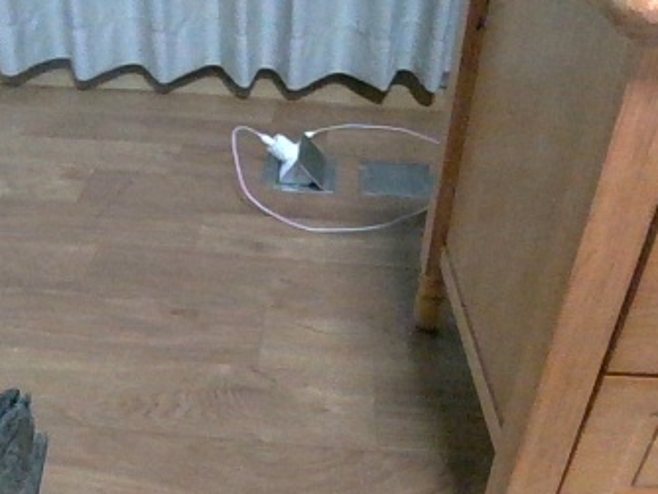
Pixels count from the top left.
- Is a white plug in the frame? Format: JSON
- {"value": true}
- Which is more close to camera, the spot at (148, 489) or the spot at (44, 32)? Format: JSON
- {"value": "spot at (148, 489)"}
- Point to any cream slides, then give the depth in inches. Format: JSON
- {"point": null, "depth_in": null}
